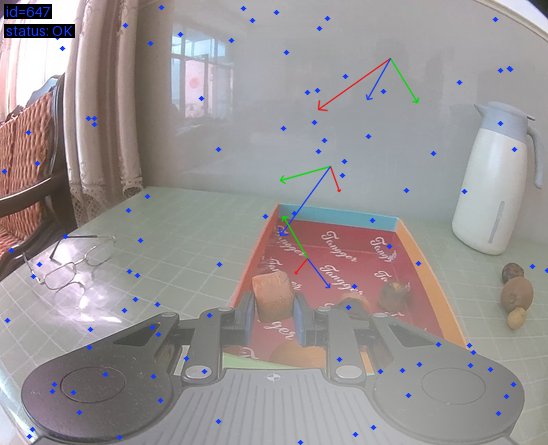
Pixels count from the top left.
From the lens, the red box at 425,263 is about 0.220 meters away.
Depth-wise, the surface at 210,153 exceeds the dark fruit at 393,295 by 0.315 meters.
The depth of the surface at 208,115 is 0.507 meters.
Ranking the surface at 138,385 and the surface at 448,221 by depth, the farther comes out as the surface at 448,221.
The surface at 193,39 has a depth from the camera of 0.431 meters.
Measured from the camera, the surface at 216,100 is 0.487 meters away.
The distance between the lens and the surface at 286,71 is 0.425 meters.
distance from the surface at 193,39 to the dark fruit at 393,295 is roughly 0.623 meters
